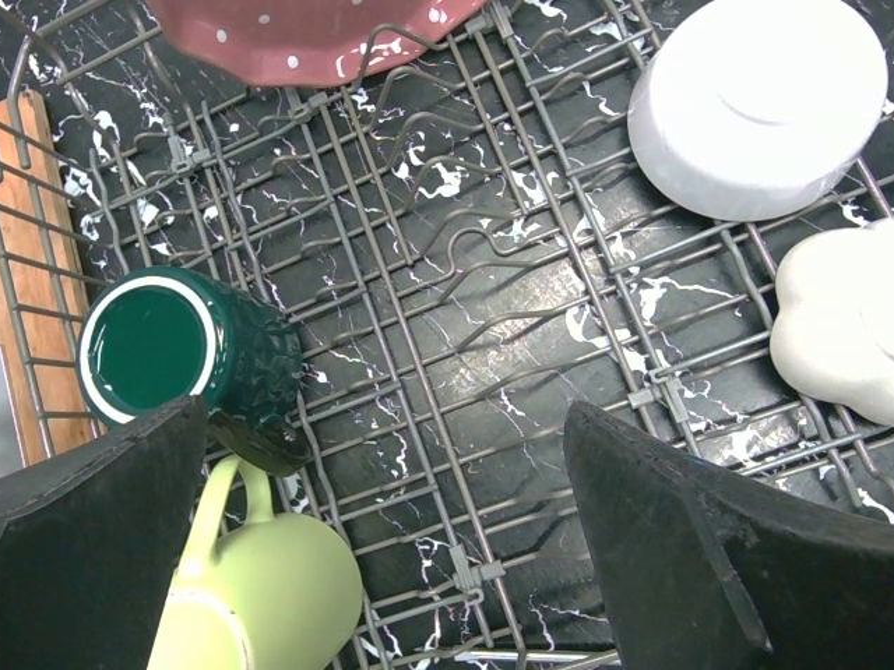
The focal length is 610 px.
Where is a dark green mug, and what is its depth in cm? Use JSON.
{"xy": [183, 338], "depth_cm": 27.0}
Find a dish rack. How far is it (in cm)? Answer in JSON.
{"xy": [422, 201], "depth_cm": 35.2}
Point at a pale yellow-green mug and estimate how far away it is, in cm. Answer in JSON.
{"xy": [266, 589], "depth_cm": 25.1}
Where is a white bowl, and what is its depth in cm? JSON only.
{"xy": [759, 91], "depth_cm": 25.8}
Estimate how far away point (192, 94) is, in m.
0.396
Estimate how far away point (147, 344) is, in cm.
27.5
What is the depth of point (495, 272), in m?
0.338
